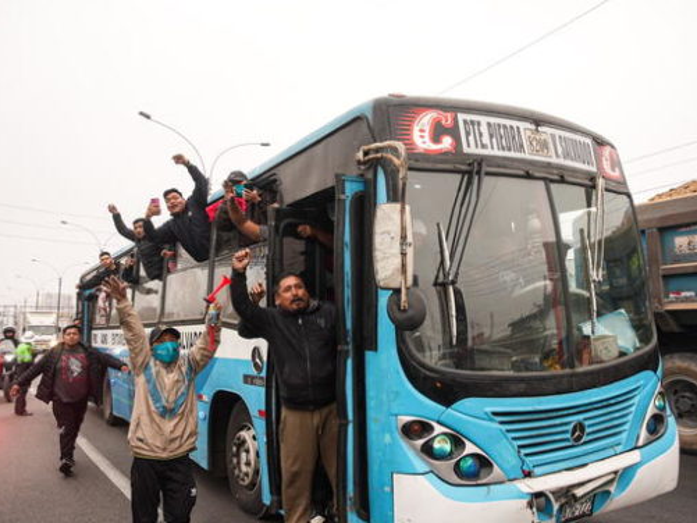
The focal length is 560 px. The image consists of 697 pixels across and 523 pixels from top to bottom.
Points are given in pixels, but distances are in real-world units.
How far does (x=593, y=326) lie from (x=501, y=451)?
103 cm

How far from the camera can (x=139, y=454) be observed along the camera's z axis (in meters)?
3.88

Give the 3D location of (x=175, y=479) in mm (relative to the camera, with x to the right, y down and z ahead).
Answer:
(-1198, 1511, 3923)

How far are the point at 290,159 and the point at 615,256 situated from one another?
2.43m

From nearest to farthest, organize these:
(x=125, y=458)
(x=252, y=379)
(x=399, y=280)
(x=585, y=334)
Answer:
(x=399, y=280) → (x=585, y=334) → (x=252, y=379) → (x=125, y=458)

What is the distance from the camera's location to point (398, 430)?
9.81 feet

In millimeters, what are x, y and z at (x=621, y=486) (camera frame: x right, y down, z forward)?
(1608, 1324, 3299)

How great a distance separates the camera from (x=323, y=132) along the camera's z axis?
3.92 metres

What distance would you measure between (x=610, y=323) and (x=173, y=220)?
4183mm

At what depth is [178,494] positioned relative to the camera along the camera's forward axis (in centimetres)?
391

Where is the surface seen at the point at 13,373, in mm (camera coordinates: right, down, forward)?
(-8315, 2776, 14065)

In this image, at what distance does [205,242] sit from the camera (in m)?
5.49

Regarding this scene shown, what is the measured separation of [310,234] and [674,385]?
16.3ft

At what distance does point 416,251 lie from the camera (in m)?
3.20

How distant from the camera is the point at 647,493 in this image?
3.39 metres

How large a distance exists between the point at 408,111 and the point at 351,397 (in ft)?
5.69

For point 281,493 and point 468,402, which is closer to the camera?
point 468,402

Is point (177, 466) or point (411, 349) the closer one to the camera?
point (411, 349)

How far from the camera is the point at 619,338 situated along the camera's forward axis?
11.7 ft

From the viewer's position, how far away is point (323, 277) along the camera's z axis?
4225 millimetres

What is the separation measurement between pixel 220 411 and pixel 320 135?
9.44 ft

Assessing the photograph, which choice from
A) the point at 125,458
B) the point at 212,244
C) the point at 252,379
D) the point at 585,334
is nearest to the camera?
the point at 585,334

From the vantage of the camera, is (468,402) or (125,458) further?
(125,458)
